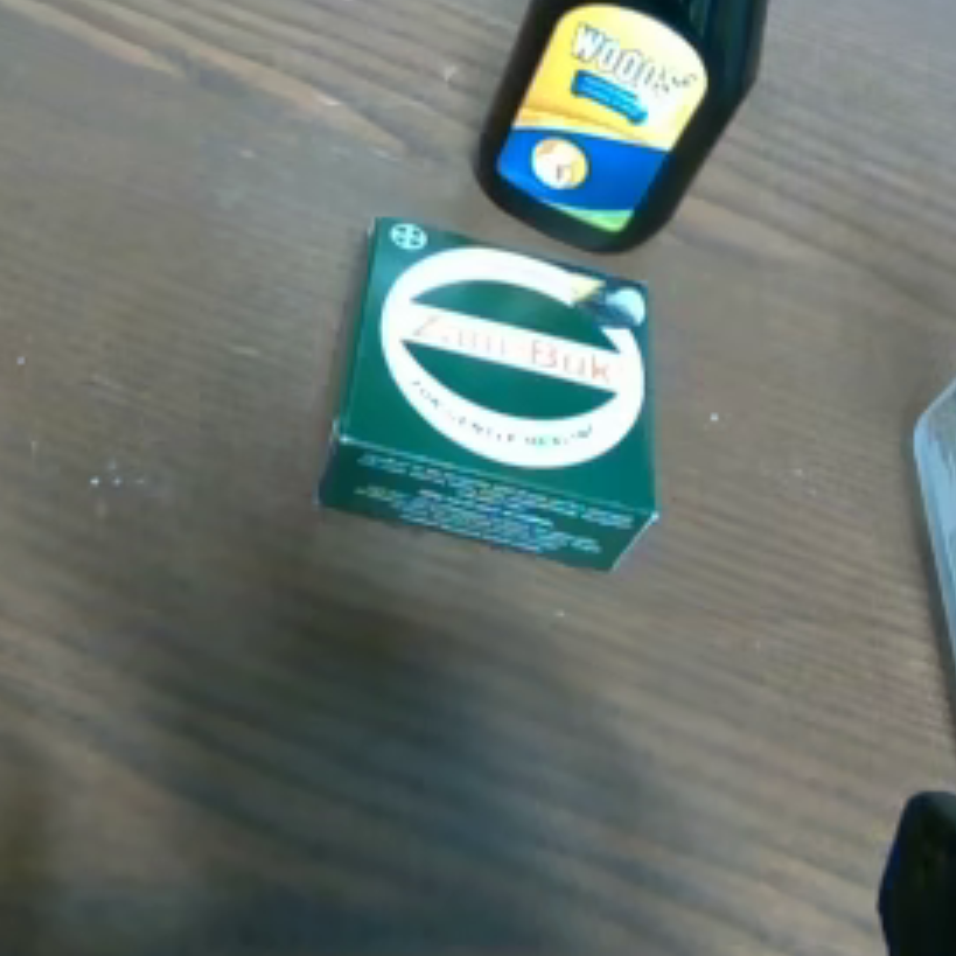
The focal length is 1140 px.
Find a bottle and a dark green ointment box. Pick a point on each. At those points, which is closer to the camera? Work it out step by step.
Bottle: pixel (628, 82), depth ≈ 25.3 cm
Dark green ointment box: pixel (495, 414), depth ≈ 22.4 cm
Depths: 22.4 < 25.3
Closer: dark green ointment box
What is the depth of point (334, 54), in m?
0.314
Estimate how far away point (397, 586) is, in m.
0.228
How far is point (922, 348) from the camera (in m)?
0.295
